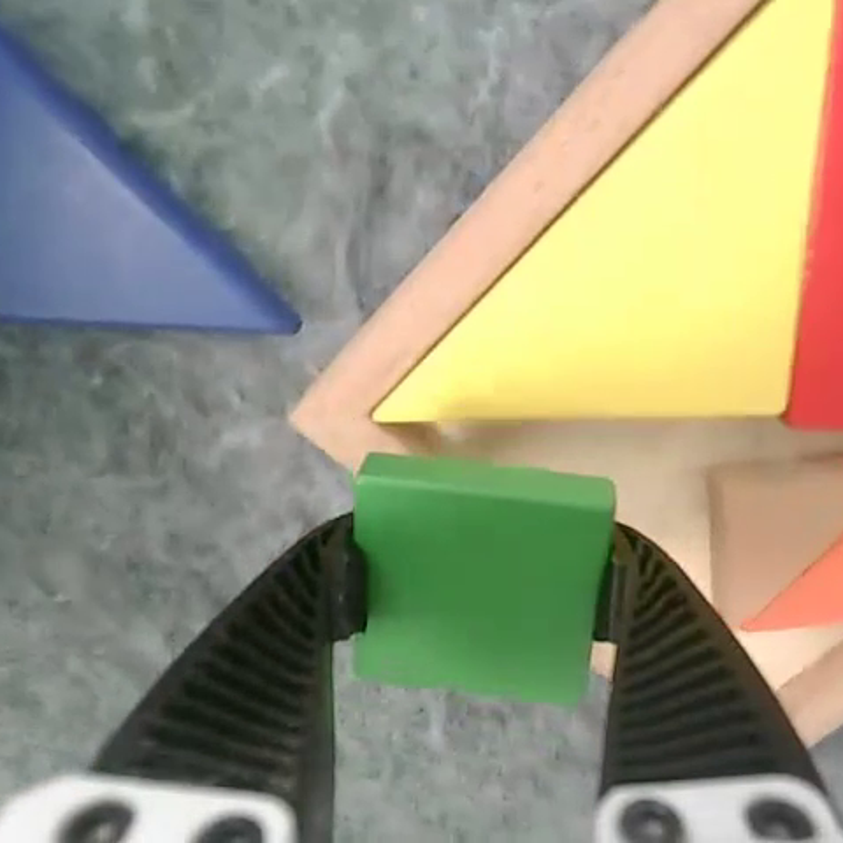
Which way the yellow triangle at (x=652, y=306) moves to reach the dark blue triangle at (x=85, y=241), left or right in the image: left.
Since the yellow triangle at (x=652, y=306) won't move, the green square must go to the right in the image to meet it.
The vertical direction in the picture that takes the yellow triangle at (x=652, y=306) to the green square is down.
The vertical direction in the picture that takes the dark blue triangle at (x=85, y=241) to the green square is down.
